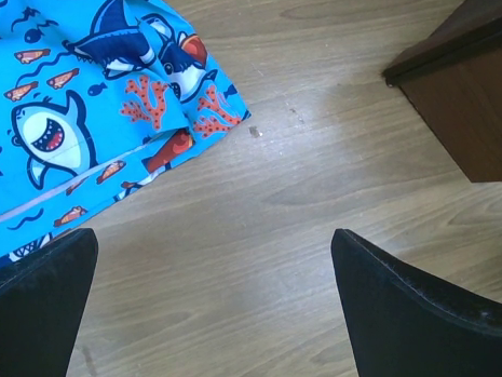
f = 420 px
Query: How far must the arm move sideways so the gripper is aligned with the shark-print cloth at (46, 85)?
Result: left by 12.6 cm
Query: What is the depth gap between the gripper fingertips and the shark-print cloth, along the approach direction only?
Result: 16.9 cm
